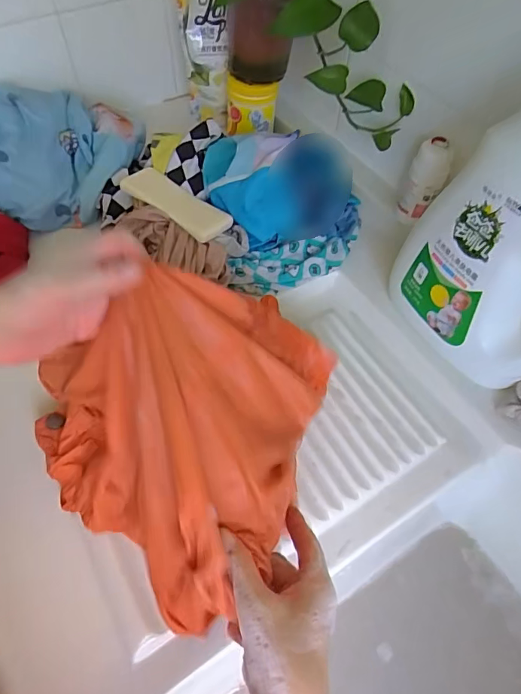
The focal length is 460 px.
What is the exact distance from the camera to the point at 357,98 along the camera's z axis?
54.3 centimetres

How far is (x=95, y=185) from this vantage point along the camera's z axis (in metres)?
0.57

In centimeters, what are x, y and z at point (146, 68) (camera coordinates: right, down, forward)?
(-18.3, -44.7, 73.0)

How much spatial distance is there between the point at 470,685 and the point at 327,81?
664 mm

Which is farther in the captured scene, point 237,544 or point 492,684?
point 492,684

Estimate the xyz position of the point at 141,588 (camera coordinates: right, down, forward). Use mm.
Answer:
(-94, 192, 361)

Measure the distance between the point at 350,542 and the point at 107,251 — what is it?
31.0 cm

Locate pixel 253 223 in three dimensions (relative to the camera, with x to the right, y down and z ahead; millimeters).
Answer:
(-8, -142, 520)

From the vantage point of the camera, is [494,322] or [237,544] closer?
[237,544]

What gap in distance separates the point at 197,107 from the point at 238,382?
1.973 feet

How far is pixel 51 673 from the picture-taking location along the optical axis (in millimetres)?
338

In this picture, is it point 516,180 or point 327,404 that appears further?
point 327,404

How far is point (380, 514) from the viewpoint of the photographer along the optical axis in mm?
410

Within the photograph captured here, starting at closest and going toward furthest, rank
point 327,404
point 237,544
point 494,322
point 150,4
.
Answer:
point 237,544 < point 494,322 < point 327,404 < point 150,4

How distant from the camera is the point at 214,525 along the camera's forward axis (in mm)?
282

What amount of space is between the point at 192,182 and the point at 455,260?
0.31 meters

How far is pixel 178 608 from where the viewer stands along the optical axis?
29.7 centimetres

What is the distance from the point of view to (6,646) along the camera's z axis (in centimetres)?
34.9

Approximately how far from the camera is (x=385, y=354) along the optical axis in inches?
20.59

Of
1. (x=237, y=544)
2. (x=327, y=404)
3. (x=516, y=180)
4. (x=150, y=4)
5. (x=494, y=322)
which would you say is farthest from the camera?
(x=150, y=4)

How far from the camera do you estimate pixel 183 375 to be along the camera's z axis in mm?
323

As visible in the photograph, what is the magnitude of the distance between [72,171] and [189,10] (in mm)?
307

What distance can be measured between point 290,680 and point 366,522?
19.1 centimetres
